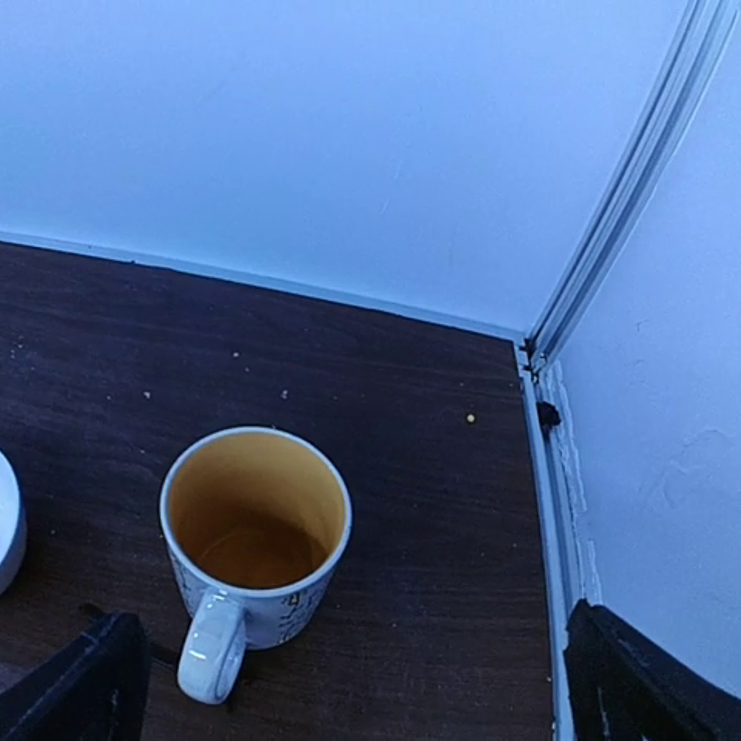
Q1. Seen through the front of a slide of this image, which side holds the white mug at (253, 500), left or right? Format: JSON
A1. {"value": "left"}

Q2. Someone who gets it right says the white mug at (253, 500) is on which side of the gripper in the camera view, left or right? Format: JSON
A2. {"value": "left"}

